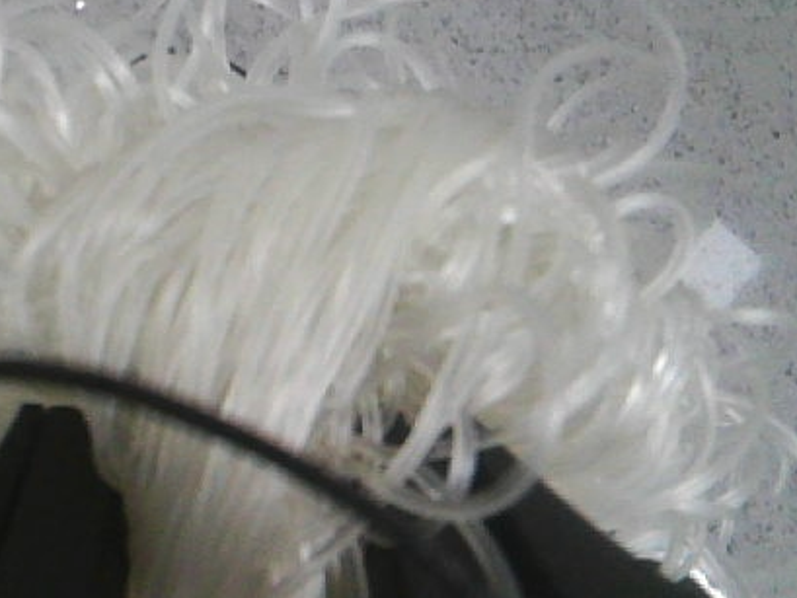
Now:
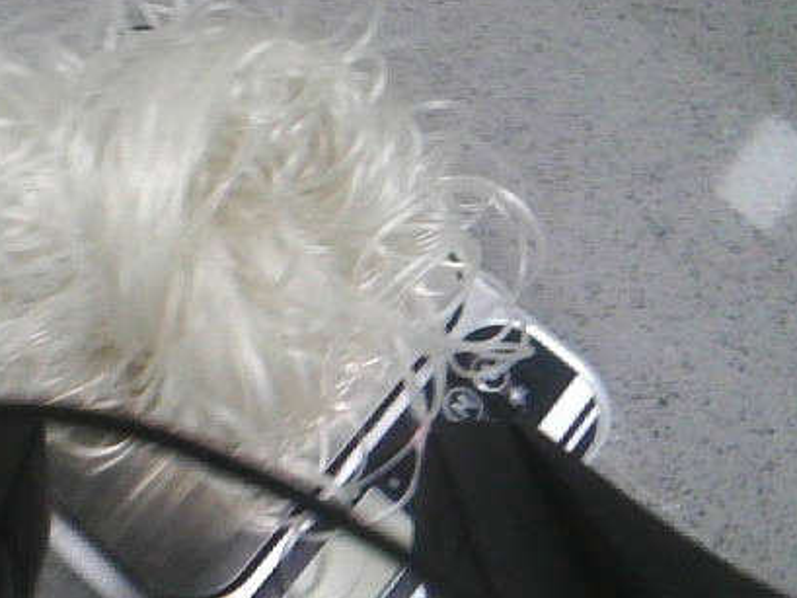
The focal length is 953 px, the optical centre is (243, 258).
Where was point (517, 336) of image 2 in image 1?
hidden
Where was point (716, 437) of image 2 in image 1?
out of view
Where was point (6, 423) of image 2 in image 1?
on the gripper
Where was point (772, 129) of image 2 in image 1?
out of view
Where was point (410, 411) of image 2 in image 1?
out of view
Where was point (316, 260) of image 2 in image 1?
hidden
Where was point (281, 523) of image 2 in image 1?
out of view
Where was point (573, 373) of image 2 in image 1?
out of view
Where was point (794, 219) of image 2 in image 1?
out of view
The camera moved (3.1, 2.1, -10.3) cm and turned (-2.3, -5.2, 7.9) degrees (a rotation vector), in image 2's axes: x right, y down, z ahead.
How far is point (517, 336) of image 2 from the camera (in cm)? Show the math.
Same point in image 1: hidden, so can't triangulate
Estimated depth: about 30.3 cm
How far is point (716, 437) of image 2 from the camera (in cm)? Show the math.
Same point in image 1: out of view, so can't triangulate
Estimated depth: about 31.9 cm
